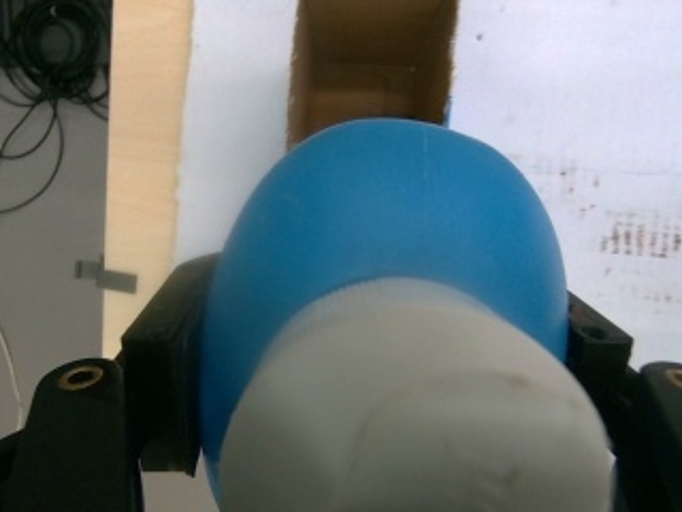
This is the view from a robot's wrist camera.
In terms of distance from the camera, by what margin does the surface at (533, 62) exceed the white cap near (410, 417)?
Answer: 0.392 m.
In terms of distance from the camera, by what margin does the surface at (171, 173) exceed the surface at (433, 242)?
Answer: 0.392 m.
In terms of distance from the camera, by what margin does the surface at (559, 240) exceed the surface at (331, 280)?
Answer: 0.383 m.
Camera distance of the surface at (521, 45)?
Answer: 0.443 m.
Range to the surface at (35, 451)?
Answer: 0.059 m.
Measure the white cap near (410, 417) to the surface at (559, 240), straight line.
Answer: 0.457 m.
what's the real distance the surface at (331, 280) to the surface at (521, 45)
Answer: 0.449 m.
